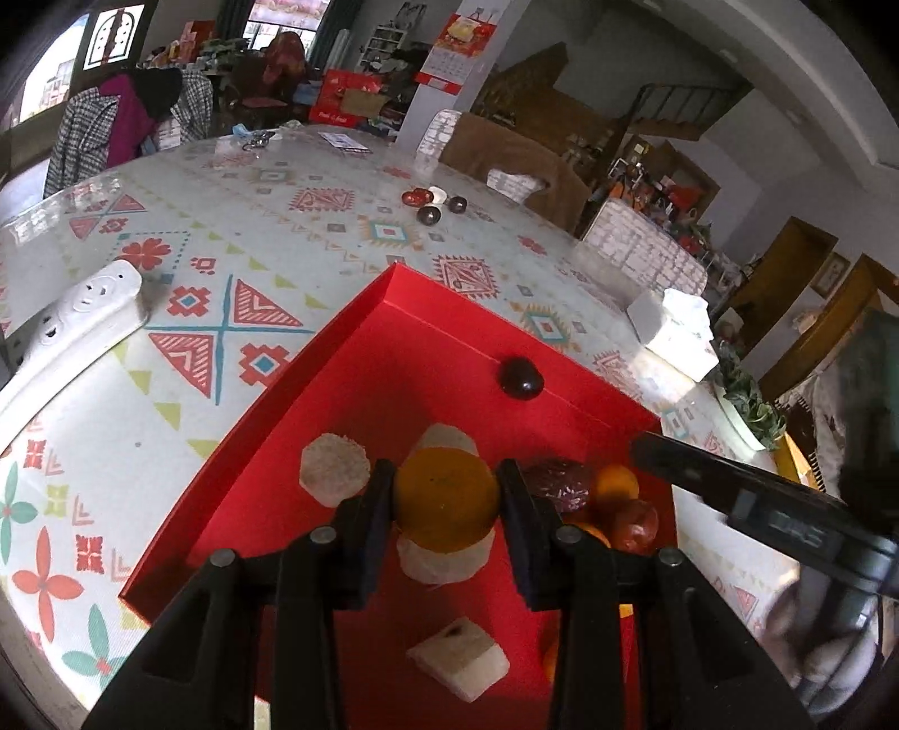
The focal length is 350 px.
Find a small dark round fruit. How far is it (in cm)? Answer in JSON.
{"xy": [520, 376], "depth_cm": 21.3}
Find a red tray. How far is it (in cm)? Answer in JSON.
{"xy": [413, 356], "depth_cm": 21.2}
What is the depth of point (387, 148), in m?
0.58
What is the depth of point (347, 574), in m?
0.07
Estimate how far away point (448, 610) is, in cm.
12.3
